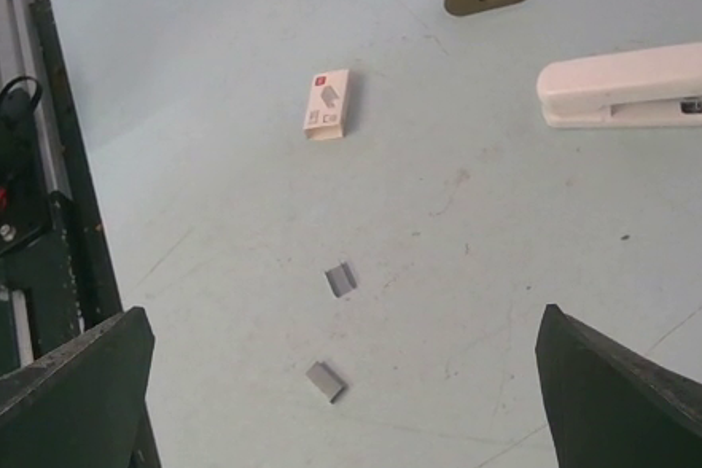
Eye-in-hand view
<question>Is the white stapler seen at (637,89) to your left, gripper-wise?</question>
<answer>nope</answer>
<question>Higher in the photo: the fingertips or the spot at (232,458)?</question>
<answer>the fingertips</answer>
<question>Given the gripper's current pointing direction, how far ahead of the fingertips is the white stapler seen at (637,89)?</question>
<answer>9.8 in</answer>
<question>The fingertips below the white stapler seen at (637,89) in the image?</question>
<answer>yep</answer>
